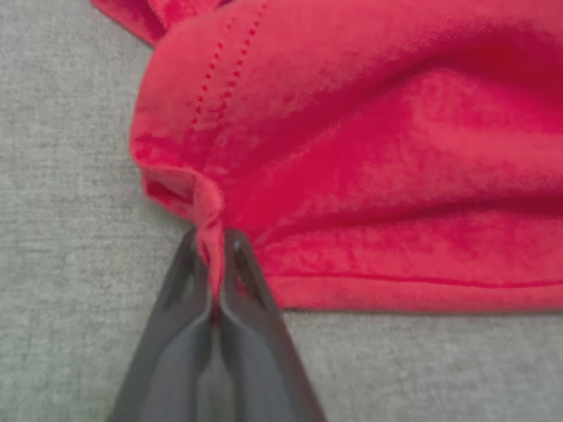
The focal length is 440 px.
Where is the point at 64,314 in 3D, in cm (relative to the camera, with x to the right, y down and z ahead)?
(-4.4, 2.1, 8.5)

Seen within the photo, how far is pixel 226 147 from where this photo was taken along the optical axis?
0.096m

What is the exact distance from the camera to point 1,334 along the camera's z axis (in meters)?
0.080

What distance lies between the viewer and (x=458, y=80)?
0.350 ft

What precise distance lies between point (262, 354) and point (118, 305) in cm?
3.5

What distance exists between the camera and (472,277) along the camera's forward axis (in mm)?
105

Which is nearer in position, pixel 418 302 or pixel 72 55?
pixel 418 302

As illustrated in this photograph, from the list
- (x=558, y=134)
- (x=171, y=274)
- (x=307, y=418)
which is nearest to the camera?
(x=307, y=418)

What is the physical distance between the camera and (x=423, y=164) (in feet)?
0.333

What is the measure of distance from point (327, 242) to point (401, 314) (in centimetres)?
2.2

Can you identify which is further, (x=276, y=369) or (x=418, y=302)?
(x=418, y=302)

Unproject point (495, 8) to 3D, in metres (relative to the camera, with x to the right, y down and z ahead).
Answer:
(0.046, -0.044, 0.101)

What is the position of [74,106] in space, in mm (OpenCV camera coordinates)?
(-56, -28, 114)

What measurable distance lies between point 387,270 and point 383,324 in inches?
0.47

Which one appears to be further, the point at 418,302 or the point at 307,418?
the point at 418,302

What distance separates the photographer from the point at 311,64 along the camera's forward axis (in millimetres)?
92

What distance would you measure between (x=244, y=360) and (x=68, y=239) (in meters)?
0.049

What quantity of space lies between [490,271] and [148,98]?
0.085 metres

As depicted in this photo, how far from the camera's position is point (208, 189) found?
0.310 feet

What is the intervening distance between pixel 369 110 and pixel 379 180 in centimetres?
1.6

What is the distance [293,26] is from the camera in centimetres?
9.2

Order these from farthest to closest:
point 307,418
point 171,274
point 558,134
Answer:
1. point 558,134
2. point 171,274
3. point 307,418

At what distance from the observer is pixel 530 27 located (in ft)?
0.340
